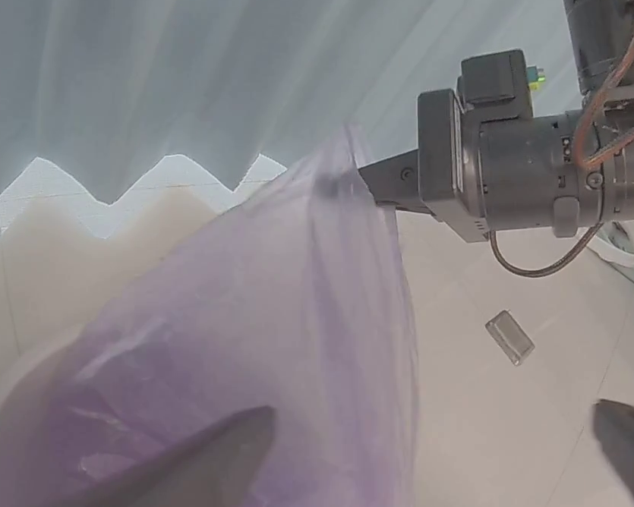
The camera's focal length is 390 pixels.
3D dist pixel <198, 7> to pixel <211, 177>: 30.6 cm.
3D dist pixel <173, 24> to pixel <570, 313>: 113.8 cm.
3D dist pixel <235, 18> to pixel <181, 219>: 31.0 cm.
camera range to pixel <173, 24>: 43.6 cm.
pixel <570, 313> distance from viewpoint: 96.7 cm.
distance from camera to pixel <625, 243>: 141.1 cm.
